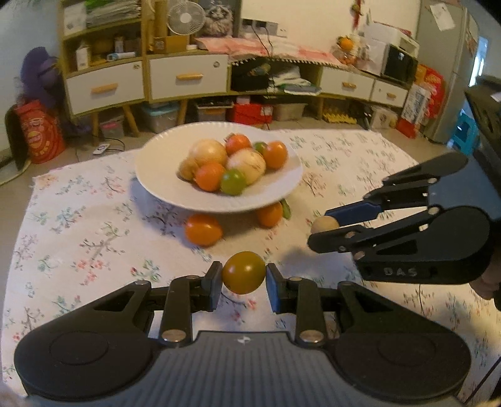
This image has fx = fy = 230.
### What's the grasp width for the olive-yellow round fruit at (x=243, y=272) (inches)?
1.2in or so.

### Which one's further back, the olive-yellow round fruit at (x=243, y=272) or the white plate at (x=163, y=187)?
The white plate is farther.

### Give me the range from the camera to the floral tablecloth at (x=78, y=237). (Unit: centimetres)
About 21.6cm.

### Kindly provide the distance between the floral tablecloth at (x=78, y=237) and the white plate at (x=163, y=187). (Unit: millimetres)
approx 117mm

